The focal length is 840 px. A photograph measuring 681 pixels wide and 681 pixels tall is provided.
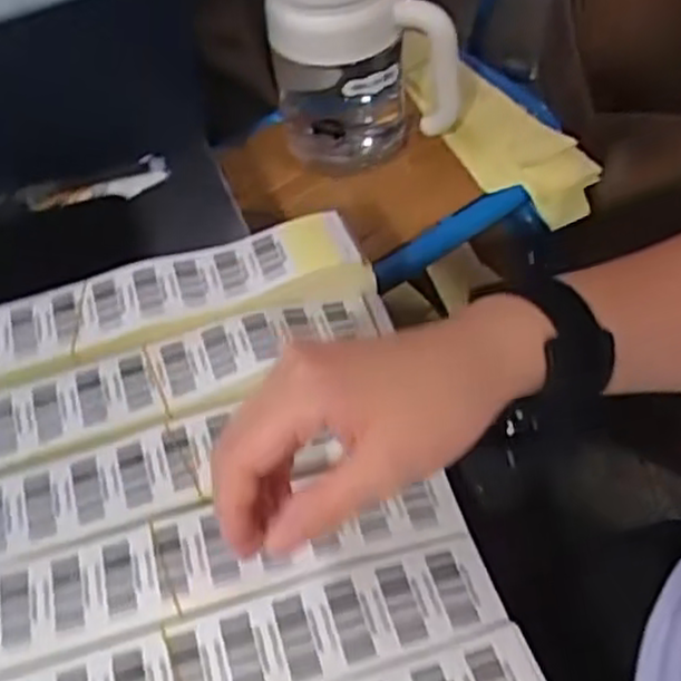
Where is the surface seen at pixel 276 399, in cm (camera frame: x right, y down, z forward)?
(-2.5, 2.3, 33.3)

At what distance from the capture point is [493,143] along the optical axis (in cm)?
64.8

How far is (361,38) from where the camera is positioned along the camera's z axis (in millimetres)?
564

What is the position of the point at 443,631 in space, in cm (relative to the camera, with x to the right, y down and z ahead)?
(4.6, 13.2, 38.8)

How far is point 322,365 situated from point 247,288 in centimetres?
18.3

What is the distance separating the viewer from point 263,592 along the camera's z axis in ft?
1.331

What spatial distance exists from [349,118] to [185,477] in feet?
1.148

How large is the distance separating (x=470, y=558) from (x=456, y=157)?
1.123 ft

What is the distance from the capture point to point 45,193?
0.575m

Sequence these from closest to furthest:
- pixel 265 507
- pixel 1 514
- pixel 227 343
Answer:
pixel 265 507, pixel 1 514, pixel 227 343

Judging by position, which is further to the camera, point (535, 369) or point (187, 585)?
point (187, 585)

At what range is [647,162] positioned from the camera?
2.878ft

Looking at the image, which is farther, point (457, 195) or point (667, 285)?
point (457, 195)

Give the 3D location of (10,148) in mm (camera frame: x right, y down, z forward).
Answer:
(-220, -128, 549)

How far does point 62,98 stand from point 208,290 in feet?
0.537

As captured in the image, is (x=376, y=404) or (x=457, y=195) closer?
(x=376, y=404)

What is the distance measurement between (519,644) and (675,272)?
0.616 feet

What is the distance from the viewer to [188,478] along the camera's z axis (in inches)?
17.55

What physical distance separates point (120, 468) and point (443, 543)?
0.175 meters

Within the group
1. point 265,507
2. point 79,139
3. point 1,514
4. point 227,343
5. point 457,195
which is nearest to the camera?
point 265,507

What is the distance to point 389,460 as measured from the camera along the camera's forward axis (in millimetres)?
338

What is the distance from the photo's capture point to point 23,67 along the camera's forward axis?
0.508 m

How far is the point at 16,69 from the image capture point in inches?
19.92
